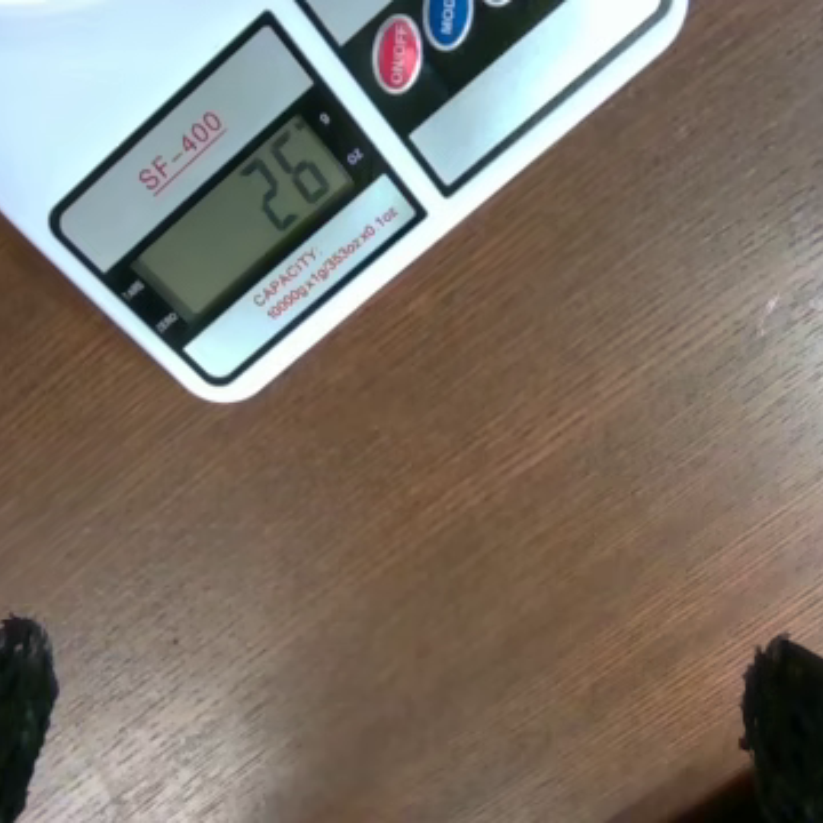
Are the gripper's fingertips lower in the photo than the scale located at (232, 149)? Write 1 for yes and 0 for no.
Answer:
1.
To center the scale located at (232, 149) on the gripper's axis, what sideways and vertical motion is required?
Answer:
Left: 4 centimetres / up: 5 centimetres.
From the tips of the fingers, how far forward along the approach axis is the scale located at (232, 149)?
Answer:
10 centimetres.
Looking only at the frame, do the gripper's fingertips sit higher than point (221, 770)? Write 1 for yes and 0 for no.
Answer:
1.
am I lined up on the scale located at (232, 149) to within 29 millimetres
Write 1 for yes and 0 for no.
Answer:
0
